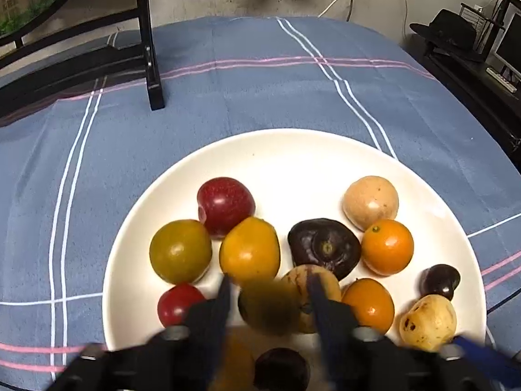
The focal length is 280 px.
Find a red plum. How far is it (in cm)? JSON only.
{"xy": [226, 205], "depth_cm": 17.3}
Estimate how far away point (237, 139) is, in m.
0.21
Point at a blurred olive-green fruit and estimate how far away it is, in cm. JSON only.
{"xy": [270, 309], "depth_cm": 14.0}
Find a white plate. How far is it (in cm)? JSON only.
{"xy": [178, 173], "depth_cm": 19.2}
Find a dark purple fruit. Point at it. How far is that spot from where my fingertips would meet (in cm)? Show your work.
Where the fingertips would meet: at (268, 281), depth ≈ 13.1 cm
Dark purple fruit: at (323, 246), depth ≈ 17.4 cm
Forward = object depth - fingertip depth = 17.4 - 13.1 = 4.3 cm
Right of the fingertips ≈ 3.5 cm
Down from the fingertips ≈ -1.0 cm
Straight-line distance = sqrt(forward^2 + right^2 + down^2) = sqrt(4.3^2 + 3.5^2 + (-1.0)^2) = 5.6 cm
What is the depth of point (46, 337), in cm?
13.9
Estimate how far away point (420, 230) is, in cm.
20.5
